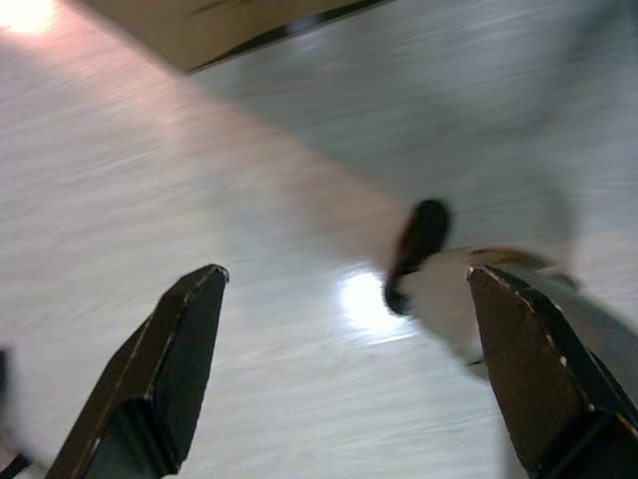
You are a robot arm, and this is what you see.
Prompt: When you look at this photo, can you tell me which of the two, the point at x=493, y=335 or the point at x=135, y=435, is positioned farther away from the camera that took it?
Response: the point at x=493, y=335

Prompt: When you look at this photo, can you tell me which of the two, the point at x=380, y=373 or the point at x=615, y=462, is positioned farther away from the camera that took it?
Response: the point at x=380, y=373

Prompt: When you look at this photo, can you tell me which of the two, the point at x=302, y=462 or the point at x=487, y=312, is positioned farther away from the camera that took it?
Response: the point at x=302, y=462

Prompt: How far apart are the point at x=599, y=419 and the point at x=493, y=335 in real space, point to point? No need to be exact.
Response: 3cm

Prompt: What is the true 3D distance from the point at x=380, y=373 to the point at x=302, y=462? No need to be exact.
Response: 20cm

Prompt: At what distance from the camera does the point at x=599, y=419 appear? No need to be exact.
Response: 6cm

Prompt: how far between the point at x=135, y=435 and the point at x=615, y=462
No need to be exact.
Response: 8cm

